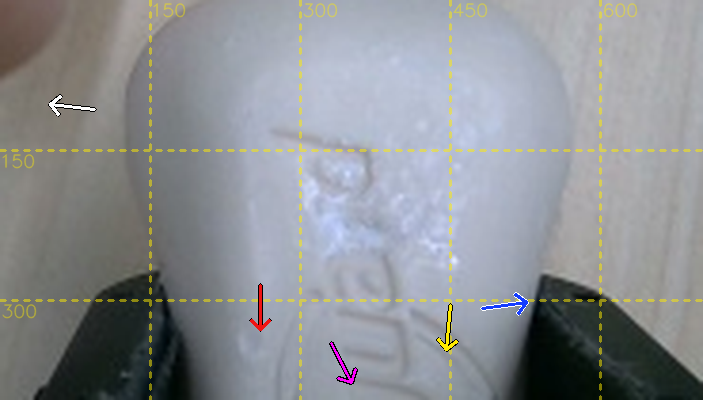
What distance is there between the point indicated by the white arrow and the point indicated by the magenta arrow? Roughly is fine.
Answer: 3 inches
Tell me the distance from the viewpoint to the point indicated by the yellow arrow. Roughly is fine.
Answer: 3 inches
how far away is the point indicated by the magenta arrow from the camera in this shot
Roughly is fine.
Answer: 3 inches
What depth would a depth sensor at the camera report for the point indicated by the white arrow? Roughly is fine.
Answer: 5 inches
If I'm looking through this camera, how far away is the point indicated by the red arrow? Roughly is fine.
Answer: 3 inches
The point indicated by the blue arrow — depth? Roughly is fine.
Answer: 3 inches
